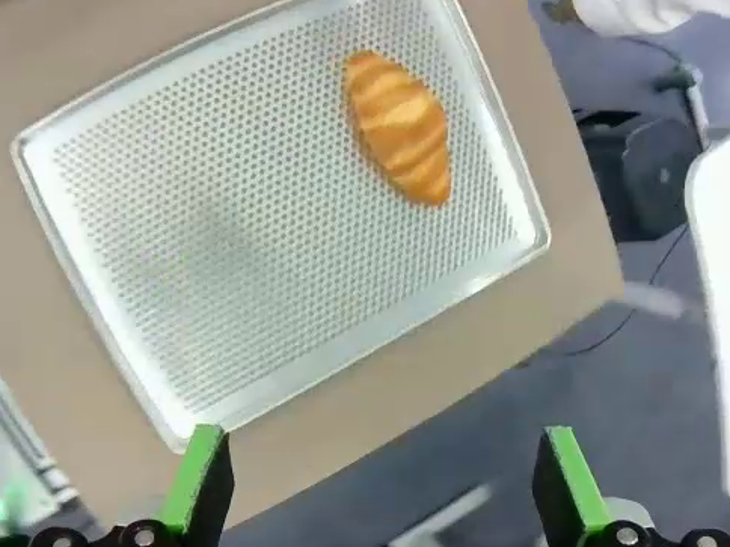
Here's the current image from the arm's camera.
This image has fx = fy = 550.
Distance from camera to the surface at (335, 104): does it exceed 20 cm? Return a boolean. true
Do you think the surface at (77, 416) or the surface at (407, 378) is closer to the camera? the surface at (77, 416)
Tell me if the surface at (605, 403) is beyond 100 cm from the camera. Return a boolean. true
How far away from the viewer does the surface at (697, 391) sit (centimetres)? No need to be exact. 190 cm
Camera distance of the surface at (468, 409) (centimetres)? No need to be exact. 157 cm
Report the depth value at the surface at (189, 377). Use centimetres. No need to be exact. 45 cm
How far is the surface at (605, 403) away from the surface at (407, 378) (centimetres)? No need to be exact. 150 cm
how far the surface at (335, 104) from the surface at (189, 377)
Use centimetres. No need to be exact. 26 cm
